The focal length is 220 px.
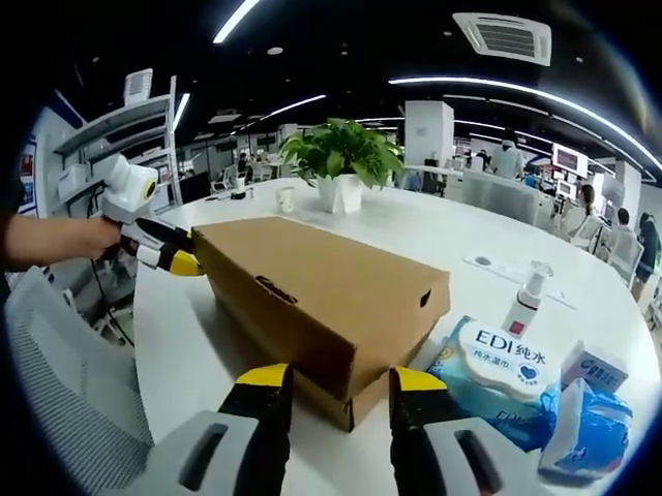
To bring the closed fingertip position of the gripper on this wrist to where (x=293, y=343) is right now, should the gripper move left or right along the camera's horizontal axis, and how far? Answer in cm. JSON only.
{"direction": "left", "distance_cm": 3.7}

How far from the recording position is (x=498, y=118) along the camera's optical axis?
378.7cm

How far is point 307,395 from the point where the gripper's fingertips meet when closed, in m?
0.092

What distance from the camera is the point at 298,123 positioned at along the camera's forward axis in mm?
5508

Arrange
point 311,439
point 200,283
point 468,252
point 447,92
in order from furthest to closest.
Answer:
point 447,92 → point 468,252 → point 200,283 → point 311,439

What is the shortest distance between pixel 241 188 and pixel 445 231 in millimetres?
1368

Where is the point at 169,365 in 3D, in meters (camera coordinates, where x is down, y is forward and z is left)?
(0.123, 0.188, 0.214)

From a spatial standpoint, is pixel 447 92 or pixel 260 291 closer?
pixel 260 291

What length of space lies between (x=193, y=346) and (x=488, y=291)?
45.5cm

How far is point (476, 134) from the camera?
14.929 feet

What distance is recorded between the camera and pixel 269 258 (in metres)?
0.158

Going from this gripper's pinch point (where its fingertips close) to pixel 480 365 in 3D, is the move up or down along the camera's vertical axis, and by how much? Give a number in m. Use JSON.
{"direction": "down", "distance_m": 0.020}

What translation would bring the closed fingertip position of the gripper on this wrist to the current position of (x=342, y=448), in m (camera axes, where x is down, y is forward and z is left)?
(0.095, 0.006, 0.010)

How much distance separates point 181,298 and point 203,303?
59 millimetres

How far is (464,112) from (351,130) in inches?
247.34

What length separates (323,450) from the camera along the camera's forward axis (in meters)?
0.133

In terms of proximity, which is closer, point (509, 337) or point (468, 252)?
point (509, 337)

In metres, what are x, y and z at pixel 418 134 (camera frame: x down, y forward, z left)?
(-3.197, 4.375, -1.858)

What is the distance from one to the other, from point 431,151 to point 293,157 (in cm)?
497.7

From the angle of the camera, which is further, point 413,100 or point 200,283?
point 413,100

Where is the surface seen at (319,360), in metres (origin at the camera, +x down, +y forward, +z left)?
(0.045, 0.099, 0.011)

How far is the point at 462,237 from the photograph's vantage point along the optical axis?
52.1 cm

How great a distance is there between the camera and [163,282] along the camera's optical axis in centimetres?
35.0

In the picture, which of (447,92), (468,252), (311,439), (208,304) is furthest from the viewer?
(447,92)

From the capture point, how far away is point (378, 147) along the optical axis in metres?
0.563

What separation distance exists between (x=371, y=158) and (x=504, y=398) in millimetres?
633

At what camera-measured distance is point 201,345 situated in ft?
0.735
